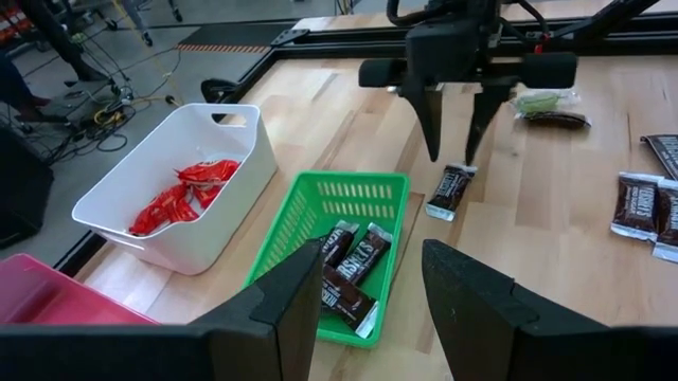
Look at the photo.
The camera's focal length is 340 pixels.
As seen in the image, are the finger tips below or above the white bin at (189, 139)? The finger tips appear below the white bin at (189, 139) in the image.
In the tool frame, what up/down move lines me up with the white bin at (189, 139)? Go 33 mm down.
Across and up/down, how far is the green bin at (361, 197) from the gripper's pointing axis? The gripper should go 8 mm to the right and 63 mm down.
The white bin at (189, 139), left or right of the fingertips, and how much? Around 218 mm to the left.
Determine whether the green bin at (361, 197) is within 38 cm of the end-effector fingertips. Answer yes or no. yes
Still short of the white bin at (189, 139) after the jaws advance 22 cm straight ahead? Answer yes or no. yes
